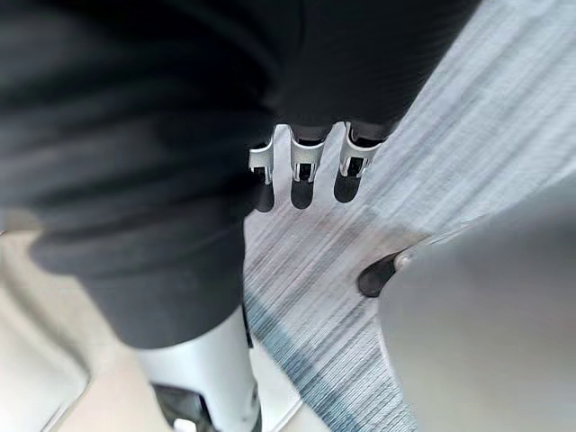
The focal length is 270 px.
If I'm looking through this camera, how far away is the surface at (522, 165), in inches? Somewhere near 19.3 in.
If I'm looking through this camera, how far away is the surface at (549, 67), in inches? Somewhere near 19.3 in.
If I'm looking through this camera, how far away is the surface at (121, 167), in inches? Somewhere near 1.8 in.
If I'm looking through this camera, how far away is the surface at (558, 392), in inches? Somewhere near 3.9 in.
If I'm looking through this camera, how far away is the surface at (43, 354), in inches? Somewhere near 11.4 in.
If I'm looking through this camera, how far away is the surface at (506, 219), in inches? Somewhere near 5.6 in.
